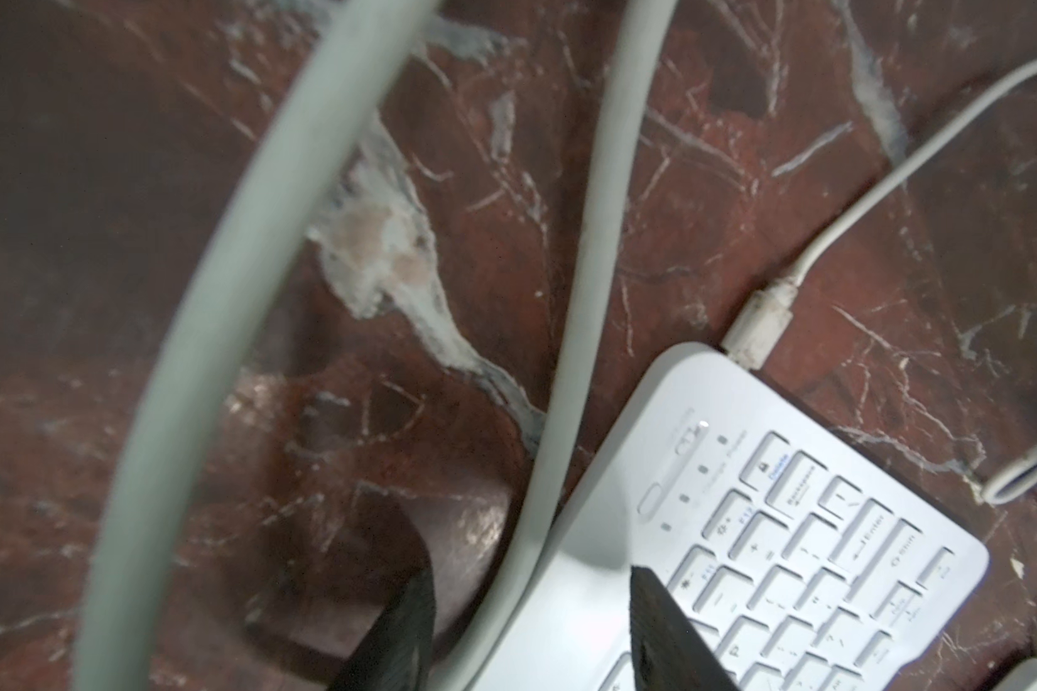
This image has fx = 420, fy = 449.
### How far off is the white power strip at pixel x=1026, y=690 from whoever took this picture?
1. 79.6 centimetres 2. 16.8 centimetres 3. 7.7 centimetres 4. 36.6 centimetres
2

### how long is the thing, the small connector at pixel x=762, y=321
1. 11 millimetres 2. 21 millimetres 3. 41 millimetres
2

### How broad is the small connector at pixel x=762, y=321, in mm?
11 millimetres

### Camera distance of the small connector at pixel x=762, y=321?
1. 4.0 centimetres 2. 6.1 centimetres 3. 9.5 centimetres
3

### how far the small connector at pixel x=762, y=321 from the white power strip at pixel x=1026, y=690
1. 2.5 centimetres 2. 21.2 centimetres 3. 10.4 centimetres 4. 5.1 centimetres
2

